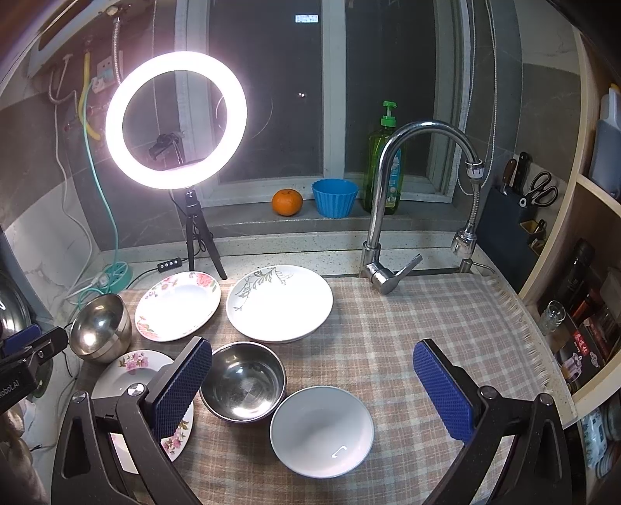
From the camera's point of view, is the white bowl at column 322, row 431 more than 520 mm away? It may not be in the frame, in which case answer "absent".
no

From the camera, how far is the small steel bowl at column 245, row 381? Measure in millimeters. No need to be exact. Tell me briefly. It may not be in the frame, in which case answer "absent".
Roughly 299 mm.

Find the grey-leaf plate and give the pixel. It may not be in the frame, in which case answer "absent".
column 280, row 303

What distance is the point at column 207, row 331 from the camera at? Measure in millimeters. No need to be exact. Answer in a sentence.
That's 374 mm.

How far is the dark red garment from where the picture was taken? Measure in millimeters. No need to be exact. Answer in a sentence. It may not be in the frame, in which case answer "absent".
absent

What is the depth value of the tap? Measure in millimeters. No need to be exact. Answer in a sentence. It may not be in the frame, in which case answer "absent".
The camera is 417 mm from the tap.

